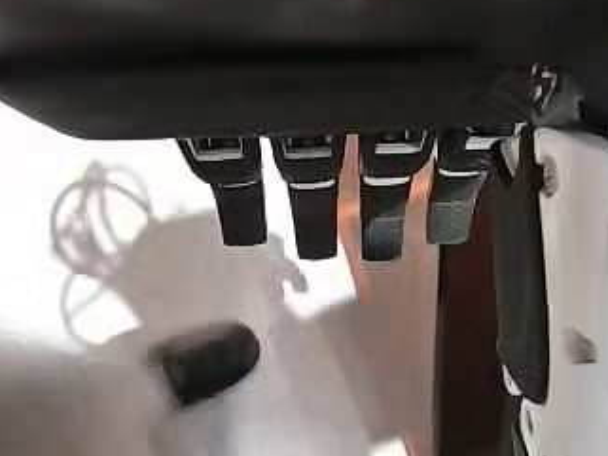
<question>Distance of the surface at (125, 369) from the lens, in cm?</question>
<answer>about 54.9 cm</answer>
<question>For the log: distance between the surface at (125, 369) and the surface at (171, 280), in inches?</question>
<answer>about 3.6 in</answer>
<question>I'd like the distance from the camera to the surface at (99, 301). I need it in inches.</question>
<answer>about 22.2 in</answer>
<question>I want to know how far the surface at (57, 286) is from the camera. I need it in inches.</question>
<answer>about 22.1 in</answer>
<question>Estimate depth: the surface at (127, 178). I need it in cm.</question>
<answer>about 59.8 cm</answer>
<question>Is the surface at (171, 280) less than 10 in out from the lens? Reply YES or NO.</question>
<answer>NO</answer>
